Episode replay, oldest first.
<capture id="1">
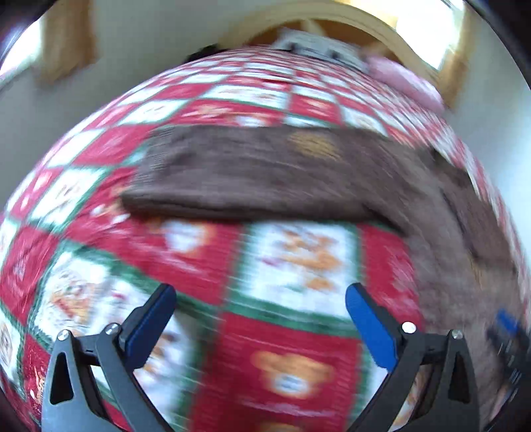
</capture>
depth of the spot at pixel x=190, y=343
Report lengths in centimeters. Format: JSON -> {"answer_cm": 9.4}
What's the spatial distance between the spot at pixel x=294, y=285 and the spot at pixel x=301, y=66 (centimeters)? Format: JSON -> {"answer_cm": 82.4}
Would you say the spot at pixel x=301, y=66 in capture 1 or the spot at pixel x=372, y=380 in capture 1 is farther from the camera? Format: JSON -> {"answer": "spot at pixel x=301, y=66 in capture 1"}
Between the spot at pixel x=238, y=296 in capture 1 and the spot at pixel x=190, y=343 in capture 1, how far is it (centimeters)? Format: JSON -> {"answer_cm": 4.0}
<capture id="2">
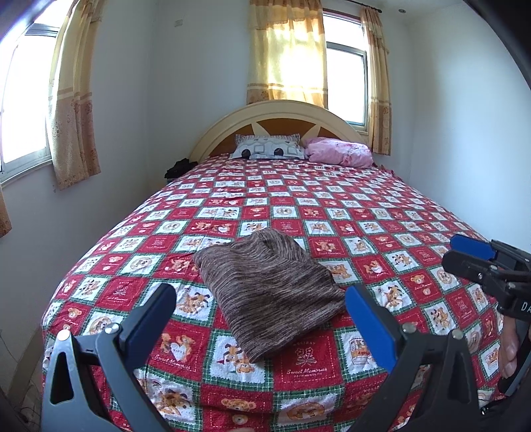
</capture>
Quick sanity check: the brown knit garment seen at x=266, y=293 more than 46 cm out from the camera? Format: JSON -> {"answer": false}
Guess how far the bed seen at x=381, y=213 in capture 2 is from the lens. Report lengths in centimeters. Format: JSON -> {"answer_cm": 66.0}
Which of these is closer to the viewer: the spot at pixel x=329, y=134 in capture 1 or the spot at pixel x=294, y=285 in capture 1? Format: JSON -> {"answer": "spot at pixel x=294, y=285 in capture 1"}
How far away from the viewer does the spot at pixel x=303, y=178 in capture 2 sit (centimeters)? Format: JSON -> {"answer_cm": 108.4}
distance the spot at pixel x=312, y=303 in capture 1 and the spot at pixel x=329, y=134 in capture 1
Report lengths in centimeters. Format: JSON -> {"answer_cm": 21.6}
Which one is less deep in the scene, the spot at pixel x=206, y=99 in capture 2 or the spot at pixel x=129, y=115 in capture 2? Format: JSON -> {"answer": "spot at pixel x=129, y=115 in capture 2"}
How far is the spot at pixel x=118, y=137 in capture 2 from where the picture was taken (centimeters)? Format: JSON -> {"answer_cm": 131.6}
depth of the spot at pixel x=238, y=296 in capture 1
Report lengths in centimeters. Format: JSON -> {"answer_cm": 11.4}
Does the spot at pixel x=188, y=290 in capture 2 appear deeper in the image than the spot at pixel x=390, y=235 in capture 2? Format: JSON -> {"answer": false}
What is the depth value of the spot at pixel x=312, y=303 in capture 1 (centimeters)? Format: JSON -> {"answer_cm": 11.6}
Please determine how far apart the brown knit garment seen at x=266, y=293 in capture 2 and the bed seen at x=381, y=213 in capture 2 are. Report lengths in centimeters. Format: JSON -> {"answer_cm": 59.7}
